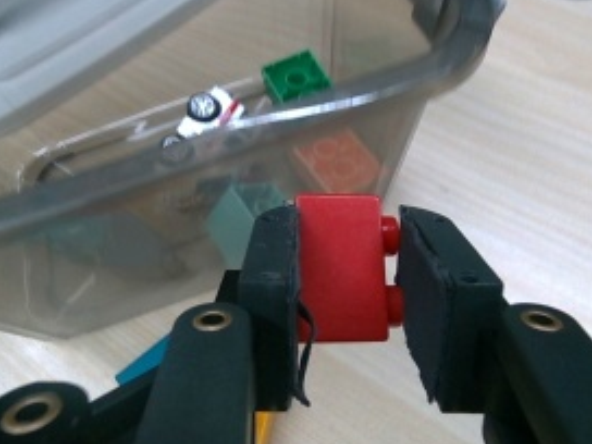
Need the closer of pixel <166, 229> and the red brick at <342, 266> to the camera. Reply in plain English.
Going with the red brick at <342, 266>.
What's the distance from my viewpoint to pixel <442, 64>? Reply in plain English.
Roughly 13.2 cm.
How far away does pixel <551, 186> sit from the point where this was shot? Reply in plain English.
Pixel <551, 186> sits about 25.8 cm away.
